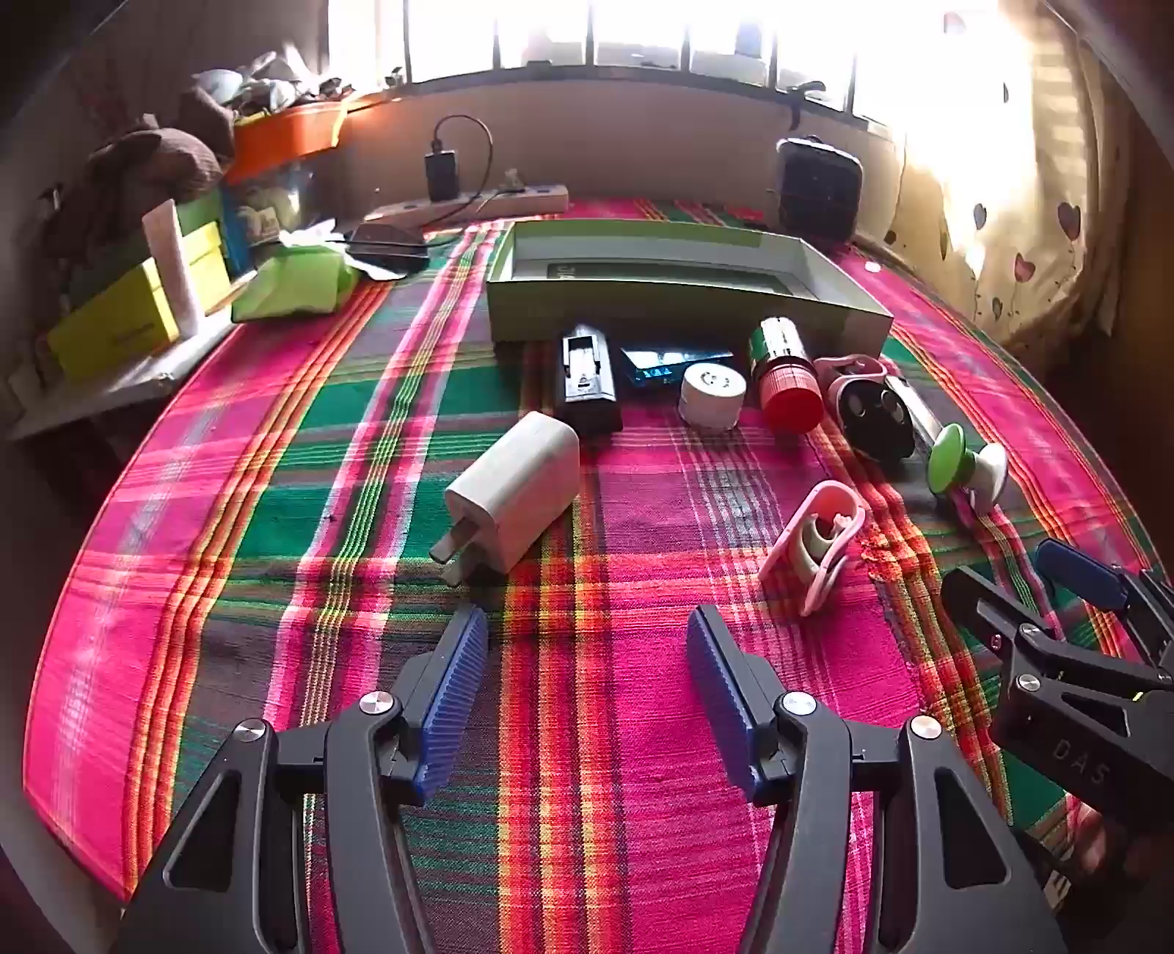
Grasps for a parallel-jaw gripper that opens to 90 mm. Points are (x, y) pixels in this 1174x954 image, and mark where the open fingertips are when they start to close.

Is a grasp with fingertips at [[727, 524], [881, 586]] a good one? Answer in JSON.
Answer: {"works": true}

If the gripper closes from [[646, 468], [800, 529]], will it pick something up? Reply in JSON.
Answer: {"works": false, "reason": "finger_hits_object"}

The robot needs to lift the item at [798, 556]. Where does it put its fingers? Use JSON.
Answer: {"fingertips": [[757, 517], [862, 588]]}

